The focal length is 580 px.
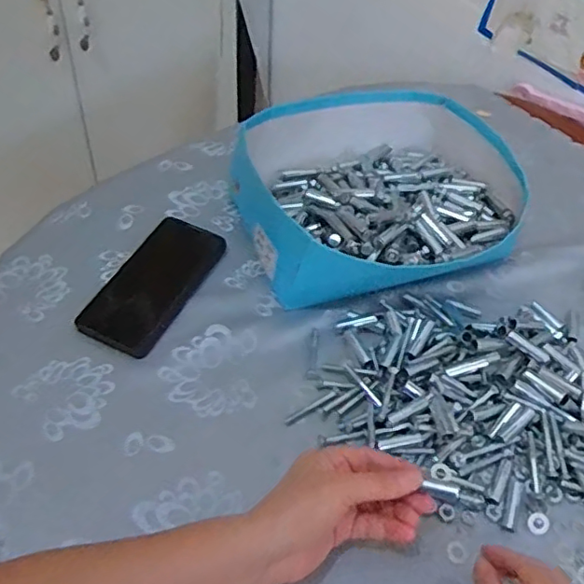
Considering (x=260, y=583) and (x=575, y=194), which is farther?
(x=575, y=194)

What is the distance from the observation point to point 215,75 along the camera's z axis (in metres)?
1.350

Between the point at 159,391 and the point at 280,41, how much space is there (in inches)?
40.12

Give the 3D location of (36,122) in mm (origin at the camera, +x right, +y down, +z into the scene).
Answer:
(-556, -369, 1270)

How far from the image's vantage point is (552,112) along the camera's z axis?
881 millimetres

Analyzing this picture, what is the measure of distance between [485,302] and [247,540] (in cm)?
37.5

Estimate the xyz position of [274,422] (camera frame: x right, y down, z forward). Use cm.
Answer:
(-1.5, 11.3, 50.6)

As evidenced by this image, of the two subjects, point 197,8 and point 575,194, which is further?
point 197,8

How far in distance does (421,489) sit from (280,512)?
10.3 centimetres

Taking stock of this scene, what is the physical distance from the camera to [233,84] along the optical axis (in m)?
1.366

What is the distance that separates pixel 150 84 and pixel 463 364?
1.051 m

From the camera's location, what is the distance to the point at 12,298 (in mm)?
560

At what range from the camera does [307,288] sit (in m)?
0.563

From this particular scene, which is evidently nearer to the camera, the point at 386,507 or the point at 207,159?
the point at 386,507

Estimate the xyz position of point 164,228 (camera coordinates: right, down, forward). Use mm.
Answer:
(-138, -69, 631)

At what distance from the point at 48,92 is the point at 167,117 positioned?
0.264 metres

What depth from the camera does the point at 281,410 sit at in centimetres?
51.3

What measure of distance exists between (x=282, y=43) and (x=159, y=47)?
0.883 feet

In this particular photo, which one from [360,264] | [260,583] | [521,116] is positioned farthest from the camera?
[521,116]

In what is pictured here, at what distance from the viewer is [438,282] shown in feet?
2.060

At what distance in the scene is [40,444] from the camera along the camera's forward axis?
474mm

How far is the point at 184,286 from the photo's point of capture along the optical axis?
0.589 metres

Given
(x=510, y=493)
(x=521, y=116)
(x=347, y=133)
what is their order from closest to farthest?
(x=510, y=493)
(x=347, y=133)
(x=521, y=116)
